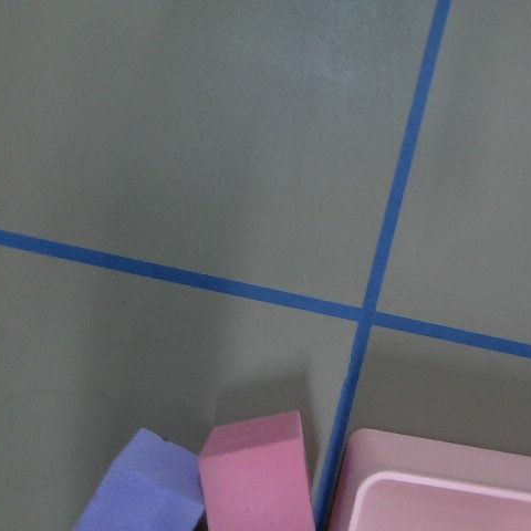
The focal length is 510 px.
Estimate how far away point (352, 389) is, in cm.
36.3
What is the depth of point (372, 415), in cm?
36.5
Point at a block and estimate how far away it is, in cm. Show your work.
Location: (253, 459)
Endpoints: (203, 484), (307, 470)
Apparent size = √((307 − 203)² + (484 − 470)²) = 105 px
Real size ≈ 6.0 cm
Depth = focal length × real size ÷ apparent size = 510 × 6.0 ÷ 105 = 29.1 cm
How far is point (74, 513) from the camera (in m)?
0.343
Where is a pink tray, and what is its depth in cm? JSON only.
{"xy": [457, 487], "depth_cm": 26.5}
